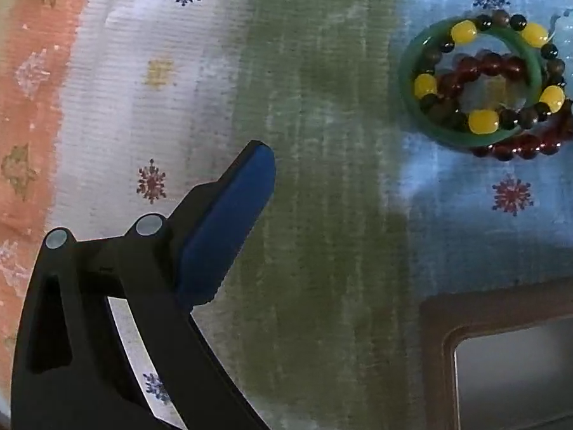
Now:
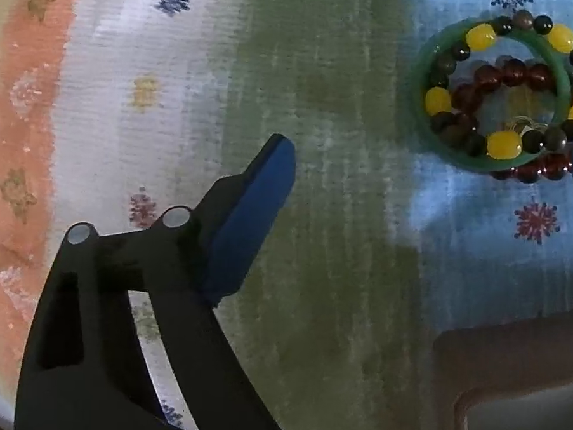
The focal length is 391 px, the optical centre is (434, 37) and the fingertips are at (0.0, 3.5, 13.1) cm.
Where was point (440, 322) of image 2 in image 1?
[426, 287]
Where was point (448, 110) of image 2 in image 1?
[435, 94]
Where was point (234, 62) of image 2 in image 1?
[244, 48]
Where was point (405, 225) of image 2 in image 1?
[395, 194]
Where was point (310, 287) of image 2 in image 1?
[309, 251]
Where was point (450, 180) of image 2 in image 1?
[435, 156]
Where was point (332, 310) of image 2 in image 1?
[328, 274]
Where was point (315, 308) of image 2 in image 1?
[313, 271]
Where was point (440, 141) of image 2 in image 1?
[427, 119]
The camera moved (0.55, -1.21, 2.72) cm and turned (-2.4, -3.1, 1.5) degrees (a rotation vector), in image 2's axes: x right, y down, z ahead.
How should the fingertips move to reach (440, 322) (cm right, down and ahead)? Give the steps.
Match in image 1: (426, 287)
Lens distortion: too large to triangulate
Depth ≈ 13.9 cm
Right of the camera ≈ 0.3 cm
Down from the camera ≈ 12.6 cm
From the fingertips = (right, down, depth) − fingertips = (0.3, 12.6, 13.9) − (0.0, 3.5, 13.1) = (0.3, 9.1, 0.8) cm
Between the fingers? no
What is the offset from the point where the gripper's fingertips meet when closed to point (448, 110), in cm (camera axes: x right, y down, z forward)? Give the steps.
Match in image 1: (435, 94)
Lens distortion: small
Corrected for the turn = (435, 94) rotated by (2.4, 3.1, -1.5) degrees = (457, 77)
Shift in y = 77 − 110 = -33 px
Pixels from centre = 77 − 37 = 40 px
Depth = (focal length × move down − pixels from centre × move ahead) / shift = (391 × (-1.21) − 40 × 2.72) / (-33) = (-473.11 − 108.8) / (-33) = -581.91 / (-33) = 17.6 cm
Right of the camera = (x − centre x) × depth / focal length = (448 − 434) × 17.6 / 391 = 0.6 cm
Down from the camera = (y − centre y) × depth / focal length = (110 − 37) × 17.6 / 391 = 3.3 cm
From the fingertips = (right, down, depth) − fingertips = (0.6, 3.3, 17.6) − (0.0, 3.5, 13.1) = (0.6, -0.2, 4.5) cm
Between the fingers? no
